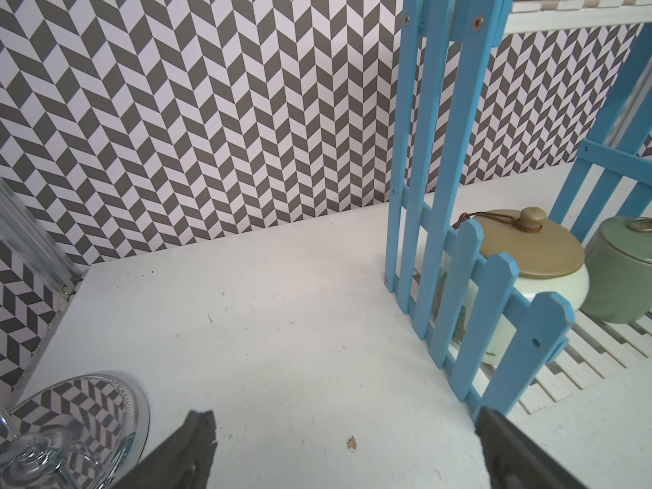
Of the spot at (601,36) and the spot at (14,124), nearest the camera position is the spot at (14,124).
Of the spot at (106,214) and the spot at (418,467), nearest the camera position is the spot at (418,467).
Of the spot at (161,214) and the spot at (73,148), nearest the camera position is the spot at (73,148).
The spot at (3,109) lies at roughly 36.6 centimetres from the camera.
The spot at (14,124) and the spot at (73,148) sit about 6.0 centimetres from each other.
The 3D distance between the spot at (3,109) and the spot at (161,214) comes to 20.7 centimetres.
